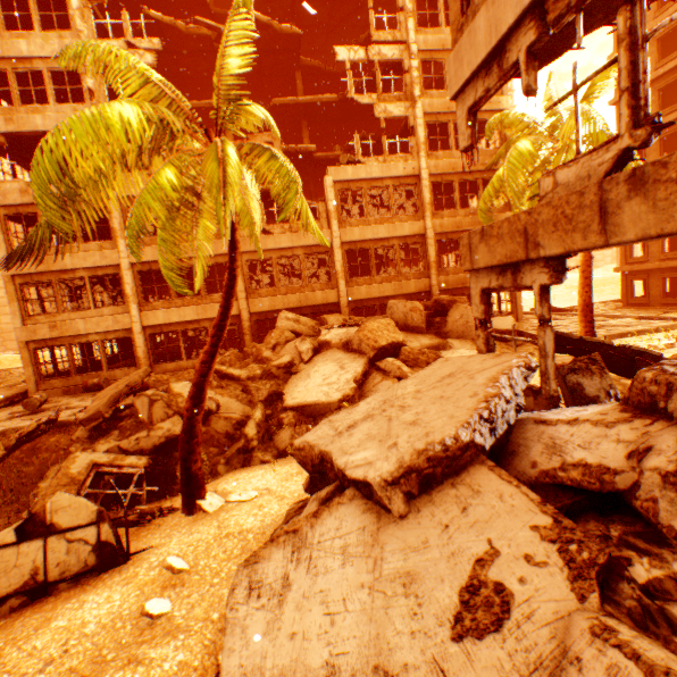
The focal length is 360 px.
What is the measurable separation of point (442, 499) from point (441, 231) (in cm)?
1794

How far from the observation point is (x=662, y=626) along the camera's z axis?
2.26 metres

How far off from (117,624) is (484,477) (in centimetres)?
410

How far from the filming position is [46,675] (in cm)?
332

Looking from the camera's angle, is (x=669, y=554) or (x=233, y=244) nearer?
(x=669, y=554)

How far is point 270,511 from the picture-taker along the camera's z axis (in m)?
5.97

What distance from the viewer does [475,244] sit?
6220 millimetres

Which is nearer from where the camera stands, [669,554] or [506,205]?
[669,554]

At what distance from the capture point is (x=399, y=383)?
224 inches

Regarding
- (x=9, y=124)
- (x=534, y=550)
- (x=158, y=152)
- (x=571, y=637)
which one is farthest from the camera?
(x=9, y=124)

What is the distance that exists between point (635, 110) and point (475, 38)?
3191mm

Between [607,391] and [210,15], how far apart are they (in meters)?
29.6

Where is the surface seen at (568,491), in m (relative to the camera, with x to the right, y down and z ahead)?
(2.28, 1.52, 3.56)

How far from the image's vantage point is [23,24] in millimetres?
18068

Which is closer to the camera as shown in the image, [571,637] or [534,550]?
[571,637]

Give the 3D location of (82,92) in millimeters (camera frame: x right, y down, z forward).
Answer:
(-13222, -12706, 19029)

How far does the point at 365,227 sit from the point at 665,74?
76.6 ft

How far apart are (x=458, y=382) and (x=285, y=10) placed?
28243 mm

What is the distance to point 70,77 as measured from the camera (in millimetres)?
17821

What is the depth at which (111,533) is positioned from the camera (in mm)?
4917

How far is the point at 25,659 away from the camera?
3.57m

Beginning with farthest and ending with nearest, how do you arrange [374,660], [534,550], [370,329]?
[370,329]
[534,550]
[374,660]

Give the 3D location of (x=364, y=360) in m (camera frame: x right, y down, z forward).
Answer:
(0.90, 0.77, 12.52)
